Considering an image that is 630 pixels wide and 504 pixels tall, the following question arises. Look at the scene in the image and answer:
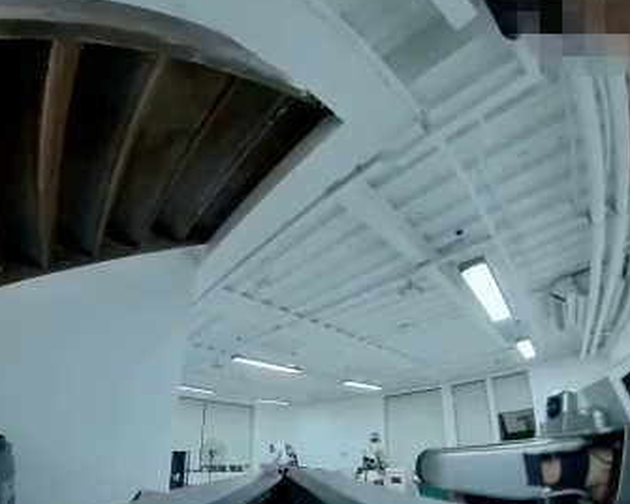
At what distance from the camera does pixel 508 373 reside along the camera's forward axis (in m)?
4.601

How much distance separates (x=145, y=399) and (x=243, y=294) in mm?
1578

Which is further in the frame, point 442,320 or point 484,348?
point 484,348

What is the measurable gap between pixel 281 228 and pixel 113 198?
0.923 meters

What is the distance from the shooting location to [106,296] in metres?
1.373

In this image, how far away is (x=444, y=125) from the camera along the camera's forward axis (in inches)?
44.97

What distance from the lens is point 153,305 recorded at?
1.603m

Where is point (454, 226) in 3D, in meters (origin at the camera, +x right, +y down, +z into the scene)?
(1.043, -0.223, 2.110)

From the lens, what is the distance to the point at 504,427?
426.2cm

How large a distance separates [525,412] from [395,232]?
5186 mm

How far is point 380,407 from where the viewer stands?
470.0cm

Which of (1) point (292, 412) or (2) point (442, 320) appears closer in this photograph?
(2) point (442, 320)

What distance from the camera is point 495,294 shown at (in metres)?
2.135

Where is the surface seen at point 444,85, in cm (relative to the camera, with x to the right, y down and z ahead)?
(54.9, -73.1, 116.2)

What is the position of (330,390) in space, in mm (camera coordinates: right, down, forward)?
(321, 2556, 4866)

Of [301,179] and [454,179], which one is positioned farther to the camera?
[454,179]

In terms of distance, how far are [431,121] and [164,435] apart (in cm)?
220.8

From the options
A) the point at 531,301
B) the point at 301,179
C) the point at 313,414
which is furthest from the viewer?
the point at 313,414

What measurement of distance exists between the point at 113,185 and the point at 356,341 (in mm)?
3461

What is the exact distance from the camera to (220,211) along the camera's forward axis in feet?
6.111

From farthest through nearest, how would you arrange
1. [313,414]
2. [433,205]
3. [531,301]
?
[313,414]
[531,301]
[433,205]

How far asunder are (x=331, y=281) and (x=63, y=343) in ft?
7.141

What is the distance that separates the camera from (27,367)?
0.909 metres
